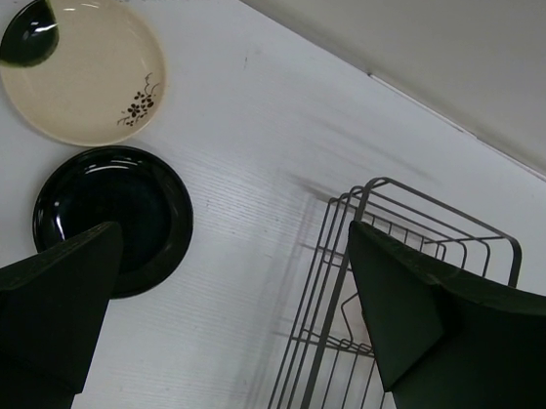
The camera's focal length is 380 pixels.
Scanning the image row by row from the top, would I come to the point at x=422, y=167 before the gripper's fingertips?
Yes.
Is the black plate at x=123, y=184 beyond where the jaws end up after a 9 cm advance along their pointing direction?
yes
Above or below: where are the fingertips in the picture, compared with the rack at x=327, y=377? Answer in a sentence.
The fingertips appear above the rack at x=327, y=377 in the picture.
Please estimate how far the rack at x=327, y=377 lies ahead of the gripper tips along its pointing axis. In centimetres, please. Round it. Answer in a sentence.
Measured along the approach axis, the fingertips are short of the rack at x=327, y=377 by 3 cm.
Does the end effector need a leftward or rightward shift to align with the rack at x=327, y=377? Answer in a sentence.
Relative to the end effector, the rack at x=327, y=377 falls on the right.
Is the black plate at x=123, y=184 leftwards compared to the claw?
yes
